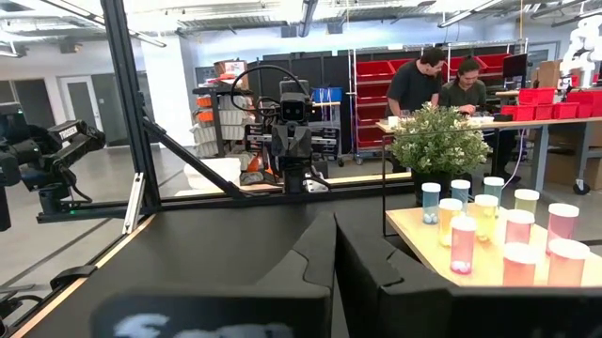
point [455, 141] depth estimate ... 22.6 inches
farthest of point [47, 51] and point [287, 165] ... point [47, 51]
camera-nearest of point [574, 271] and point [251, 228] ... point [574, 271]
distance from camera to point [371, 146] ... 169.7 inches
distance camera to point [28, 81] ... 177.4 inches
point [574, 271] distance from point [287, 165] ... 22.4 inches
